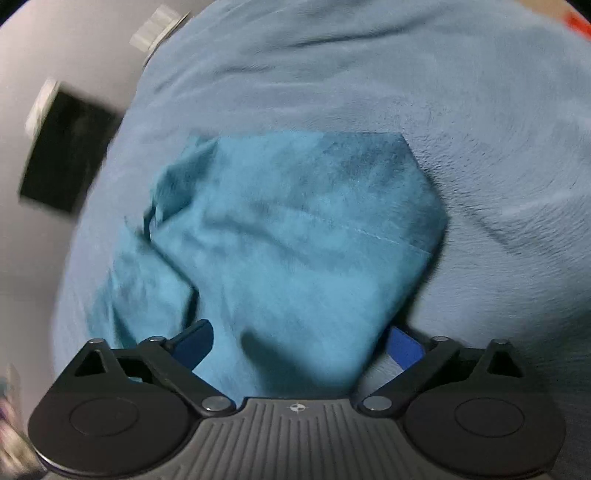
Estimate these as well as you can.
The point at (436, 72) sits 141 mm from the camera.
The vector from the point at (436, 72) to the point at (535, 260) has a length of 133 mm.
The camera's distance to the point at (489, 276) comes out to 111 mm.
The distance between the lens and the point at (535, 260) is 97 mm.
The point at (108, 91) is at a depth of 1275 mm.
Compared with the point at (533, 211), the point at (61, 309) is farther from the lens by 612 mm.
The point at (147, 35) appears at a camera distance of 1172 mm.
